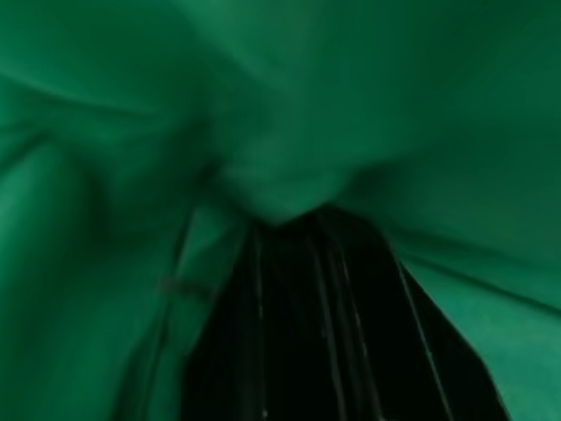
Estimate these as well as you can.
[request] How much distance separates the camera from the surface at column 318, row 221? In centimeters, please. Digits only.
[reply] 7.4
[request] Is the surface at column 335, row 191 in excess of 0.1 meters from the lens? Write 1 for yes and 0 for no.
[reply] 0
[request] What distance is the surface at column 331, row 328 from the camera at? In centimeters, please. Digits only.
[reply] 6.7
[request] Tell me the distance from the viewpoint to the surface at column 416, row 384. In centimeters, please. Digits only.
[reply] 6.3
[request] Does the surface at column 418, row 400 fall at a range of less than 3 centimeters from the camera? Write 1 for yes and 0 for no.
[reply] 0
